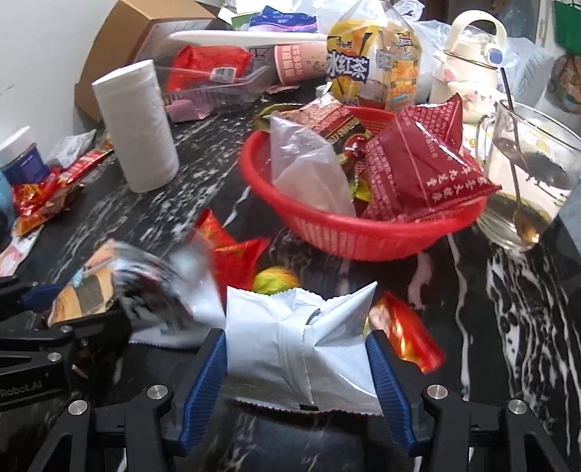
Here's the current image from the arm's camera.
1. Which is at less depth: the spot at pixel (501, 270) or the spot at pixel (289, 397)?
Closer: the spot at pixel (289, 397)
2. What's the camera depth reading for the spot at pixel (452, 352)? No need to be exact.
Somewhere near 14 cm.
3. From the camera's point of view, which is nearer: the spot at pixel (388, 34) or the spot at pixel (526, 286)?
Pretty sure it's the spot at pixel (526, 286).
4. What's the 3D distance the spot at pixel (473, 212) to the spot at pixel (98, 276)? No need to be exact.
Best guess: 24 cm.
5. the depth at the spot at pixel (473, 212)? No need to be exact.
That's 14 cm.
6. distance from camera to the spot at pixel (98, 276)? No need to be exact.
The spot at pixel (98, 276) sits about 16 cm away.
